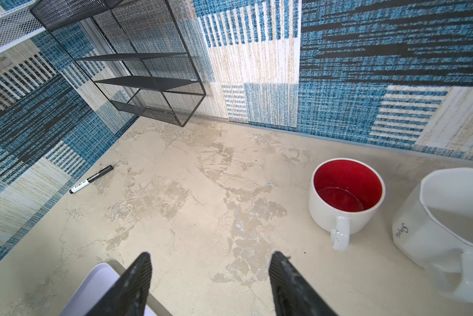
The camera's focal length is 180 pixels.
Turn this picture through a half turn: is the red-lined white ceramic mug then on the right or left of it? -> left
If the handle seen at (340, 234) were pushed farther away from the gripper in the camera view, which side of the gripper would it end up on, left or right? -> right
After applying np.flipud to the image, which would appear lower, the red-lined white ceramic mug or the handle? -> the red-lined white ceramic mug
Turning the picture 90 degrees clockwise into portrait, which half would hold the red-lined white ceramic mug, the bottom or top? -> bottom
